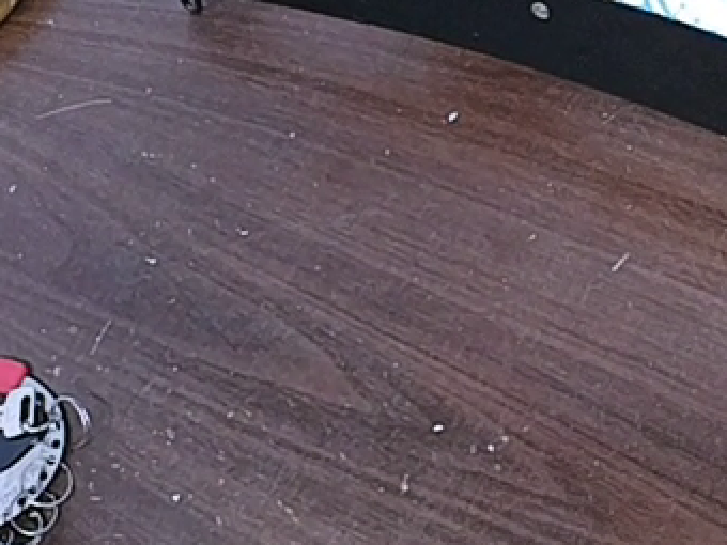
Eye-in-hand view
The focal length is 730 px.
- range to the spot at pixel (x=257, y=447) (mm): 281
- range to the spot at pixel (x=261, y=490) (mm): 272
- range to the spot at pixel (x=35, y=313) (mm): 339
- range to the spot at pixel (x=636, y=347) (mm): 269
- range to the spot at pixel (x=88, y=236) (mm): 355
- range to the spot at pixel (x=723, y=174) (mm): 297
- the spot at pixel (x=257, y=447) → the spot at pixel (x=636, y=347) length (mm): 154
